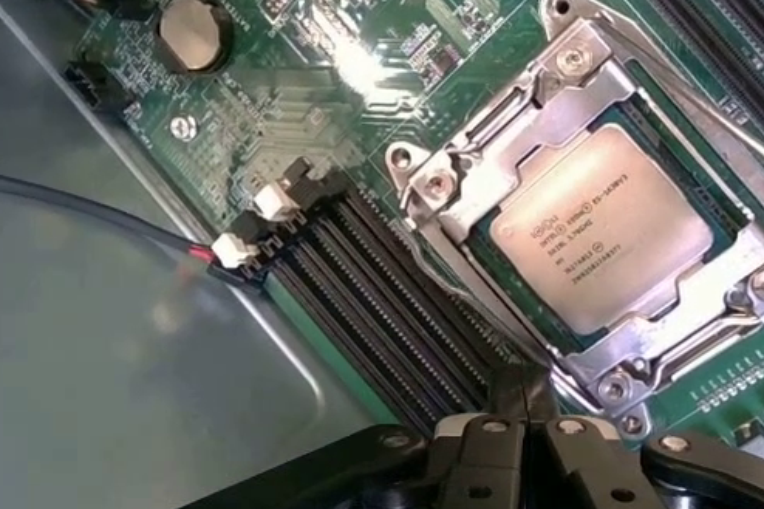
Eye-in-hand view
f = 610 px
1. Determine whether the small square silver-lidded cpu is wider than 0.1 m.
Options: Yes | No
No
2. Camera distance of the small square silver-lidded cpu?
Options: 0.096 m | 0.146 m | 0.223 m | 0.062 m
0.146 m
